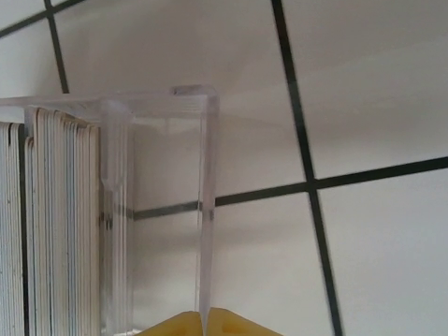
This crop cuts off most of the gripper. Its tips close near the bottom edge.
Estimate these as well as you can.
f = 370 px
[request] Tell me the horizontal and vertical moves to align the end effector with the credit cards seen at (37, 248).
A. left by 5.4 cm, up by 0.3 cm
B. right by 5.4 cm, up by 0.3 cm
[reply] A. left by 5.4 cm, up by 0.3 cm
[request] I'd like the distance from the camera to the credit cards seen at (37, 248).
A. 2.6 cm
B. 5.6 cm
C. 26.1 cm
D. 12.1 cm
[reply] D. 12.1 cm
